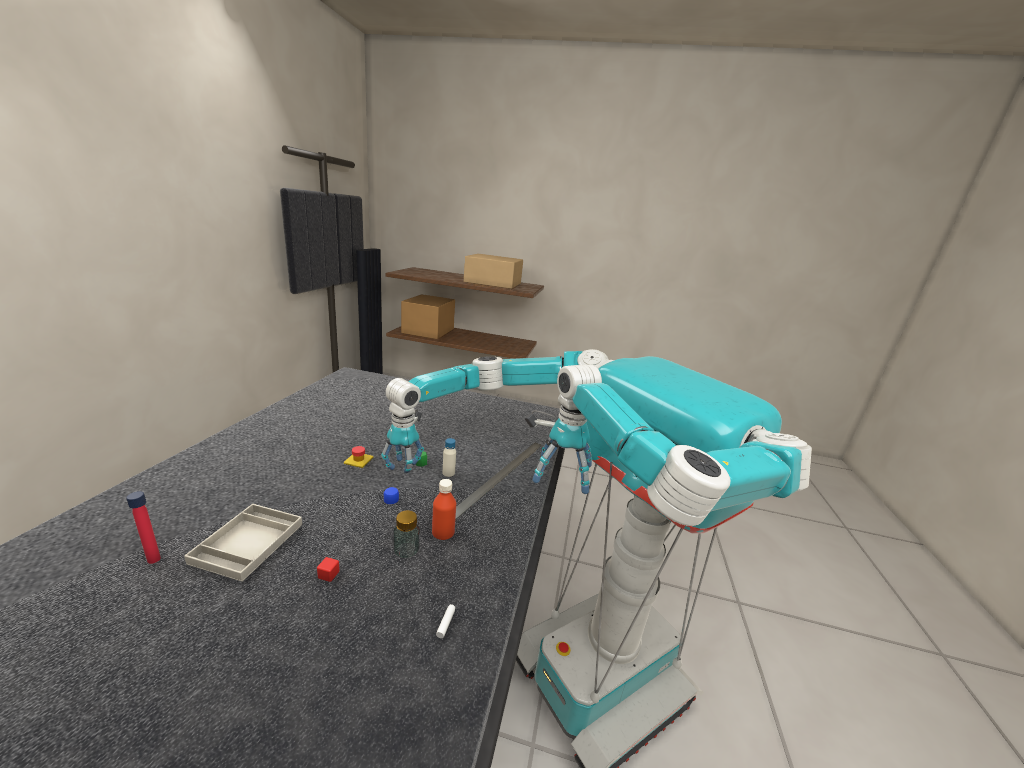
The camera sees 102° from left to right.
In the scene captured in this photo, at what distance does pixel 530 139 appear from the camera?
2974mm

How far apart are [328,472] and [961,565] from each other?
308.2 centimetres

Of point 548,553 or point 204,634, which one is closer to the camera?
point 204,634

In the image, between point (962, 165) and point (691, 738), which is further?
point (962, 165)

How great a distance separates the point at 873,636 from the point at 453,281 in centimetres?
291.5

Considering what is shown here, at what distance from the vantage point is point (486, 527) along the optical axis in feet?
3.512

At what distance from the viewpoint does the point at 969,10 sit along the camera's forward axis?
1924mm

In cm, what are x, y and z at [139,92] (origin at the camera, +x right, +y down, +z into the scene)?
(-154.2, -120.7, 171.4)

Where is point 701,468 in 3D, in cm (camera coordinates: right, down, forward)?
(27.6, 12.3, 60.3)

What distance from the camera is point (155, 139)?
180.3 cm

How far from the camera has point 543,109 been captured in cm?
289.1

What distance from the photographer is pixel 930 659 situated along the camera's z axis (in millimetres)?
1705

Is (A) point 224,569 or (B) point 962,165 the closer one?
(A) point 224,569

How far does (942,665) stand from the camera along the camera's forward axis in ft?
5.531

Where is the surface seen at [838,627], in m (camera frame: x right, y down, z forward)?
(1.420, 1.059, 1.800)

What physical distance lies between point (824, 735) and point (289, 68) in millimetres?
3964

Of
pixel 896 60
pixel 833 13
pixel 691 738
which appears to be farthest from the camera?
pixel 896 60

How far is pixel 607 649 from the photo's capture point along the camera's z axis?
1.309 meters

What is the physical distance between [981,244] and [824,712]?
8.782ft

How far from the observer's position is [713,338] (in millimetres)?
3156

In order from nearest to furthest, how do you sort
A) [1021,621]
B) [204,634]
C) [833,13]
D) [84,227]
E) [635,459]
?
[635,459] < [204,634] < [84,227] < [1021,621] < [833,13]

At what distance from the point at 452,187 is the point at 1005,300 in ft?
11.150

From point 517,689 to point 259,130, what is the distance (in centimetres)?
296.9
